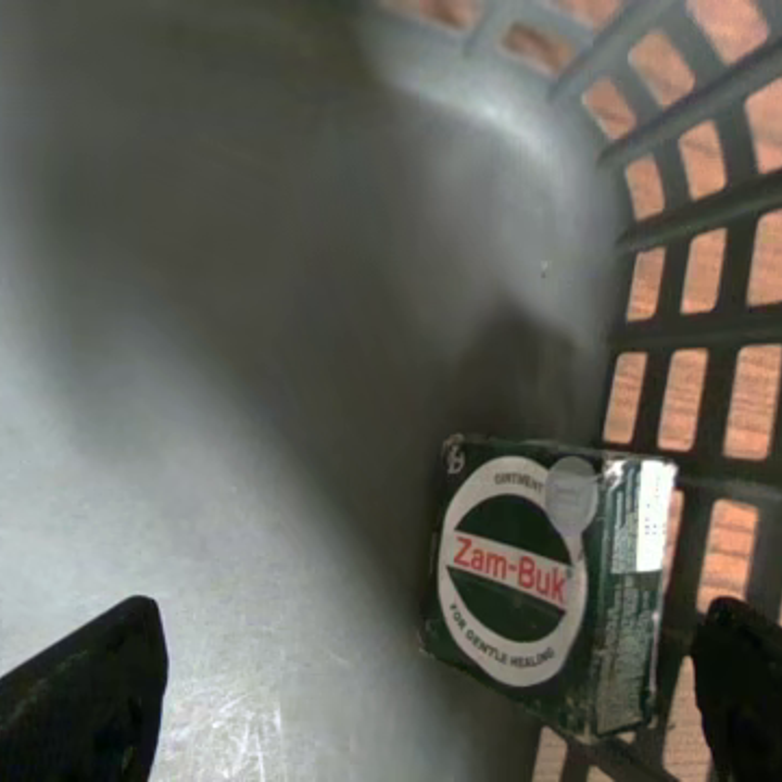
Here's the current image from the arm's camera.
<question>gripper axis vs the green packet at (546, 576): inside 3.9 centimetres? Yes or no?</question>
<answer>no</answer>
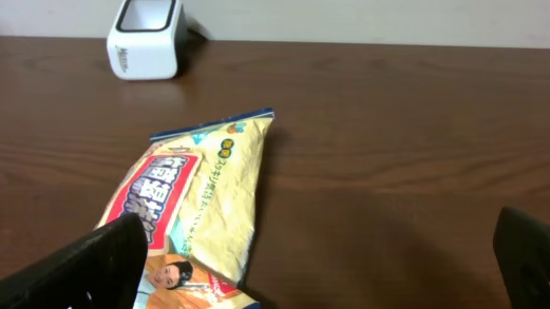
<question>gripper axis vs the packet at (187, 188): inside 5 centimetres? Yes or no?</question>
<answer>no</answer>
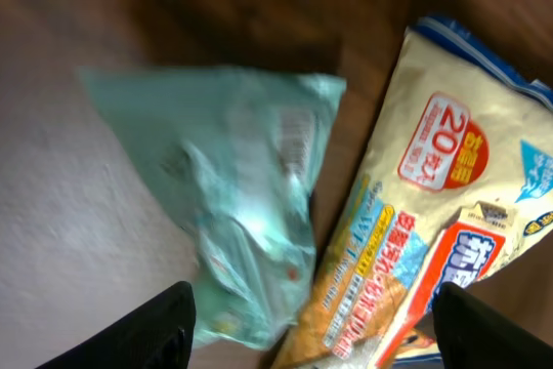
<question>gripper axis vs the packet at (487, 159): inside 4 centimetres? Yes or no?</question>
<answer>no</answer>
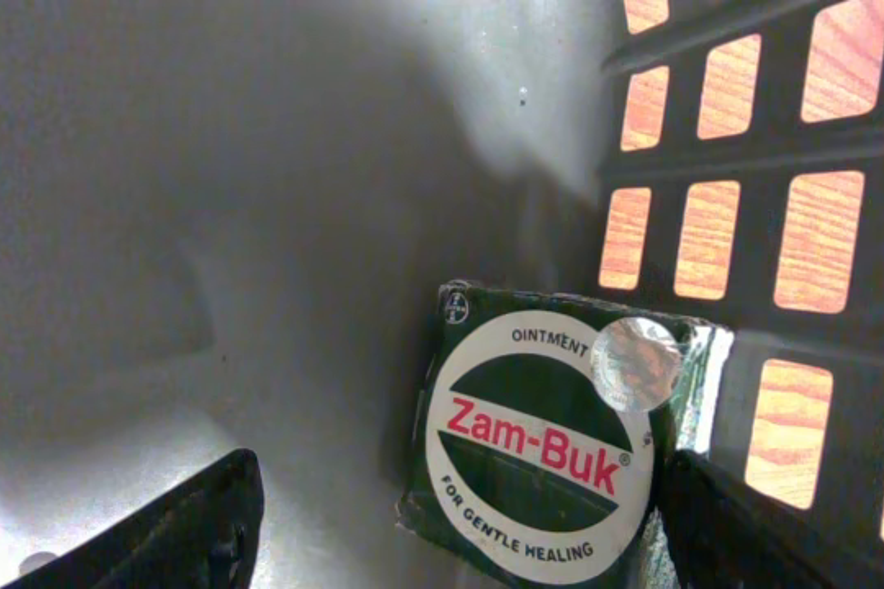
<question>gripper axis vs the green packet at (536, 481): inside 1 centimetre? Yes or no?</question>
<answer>no</answer>
